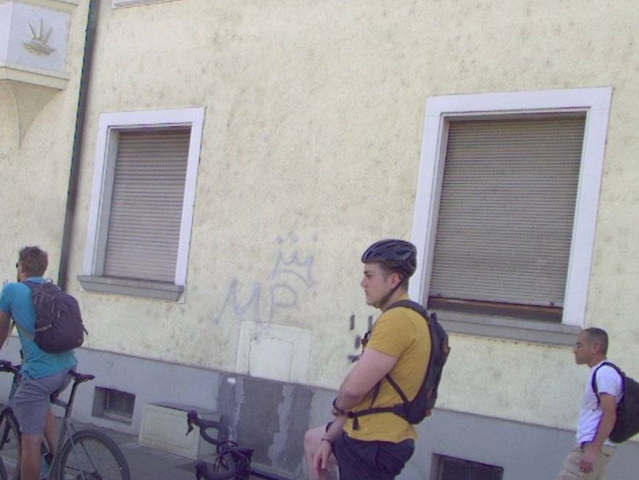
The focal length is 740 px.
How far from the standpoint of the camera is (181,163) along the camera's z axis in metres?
8.42

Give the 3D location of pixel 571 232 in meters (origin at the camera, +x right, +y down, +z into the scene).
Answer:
(2.11, -0.04, 6.63)

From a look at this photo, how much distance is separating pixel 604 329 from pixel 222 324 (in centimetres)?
364

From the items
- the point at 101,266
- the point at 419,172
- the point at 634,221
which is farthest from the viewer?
the point at 101,266

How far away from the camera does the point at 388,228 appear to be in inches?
282

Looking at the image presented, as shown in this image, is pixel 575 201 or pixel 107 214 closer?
pixel 575 201

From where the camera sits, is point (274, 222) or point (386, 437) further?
point (274, 222)

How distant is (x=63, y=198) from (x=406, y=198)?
4.40m

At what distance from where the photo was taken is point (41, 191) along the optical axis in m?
9.12

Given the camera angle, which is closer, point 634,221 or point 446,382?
point 446,382

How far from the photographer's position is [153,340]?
26.6ft

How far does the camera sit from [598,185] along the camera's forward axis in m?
6.48

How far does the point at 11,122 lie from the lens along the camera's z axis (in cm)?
937

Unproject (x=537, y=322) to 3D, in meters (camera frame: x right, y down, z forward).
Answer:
(1.85, 0.70, 6.57)

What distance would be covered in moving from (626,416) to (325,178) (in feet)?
11.5

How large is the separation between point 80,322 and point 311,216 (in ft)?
10.5

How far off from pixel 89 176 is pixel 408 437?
21.7 feet

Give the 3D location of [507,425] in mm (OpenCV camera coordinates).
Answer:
(1583, 1531, 6386)

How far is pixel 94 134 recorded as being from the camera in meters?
8.89

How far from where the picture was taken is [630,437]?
5.17 m

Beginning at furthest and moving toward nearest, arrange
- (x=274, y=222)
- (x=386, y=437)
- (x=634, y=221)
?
1. (x=274, y=222)
2. (x=634, y=221)
3. (x=386, y=437)

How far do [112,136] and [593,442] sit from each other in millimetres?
6187

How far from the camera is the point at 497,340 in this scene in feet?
21.6
